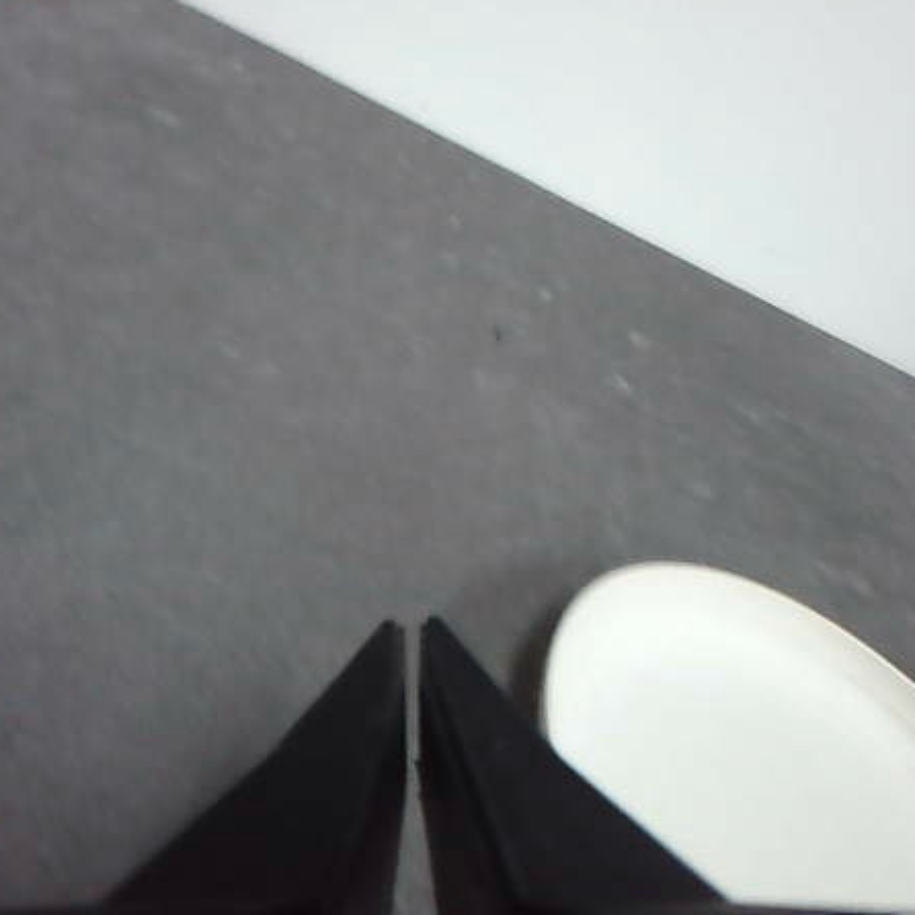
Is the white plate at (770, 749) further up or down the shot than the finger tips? The white plate at (770, 749) is further down in the shot.
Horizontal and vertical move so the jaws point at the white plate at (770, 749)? Correction is 12.3 centimeters to the right and 14.8 centimeters down.
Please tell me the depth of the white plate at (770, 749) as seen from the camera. About 32.4 centimeters from the camera.
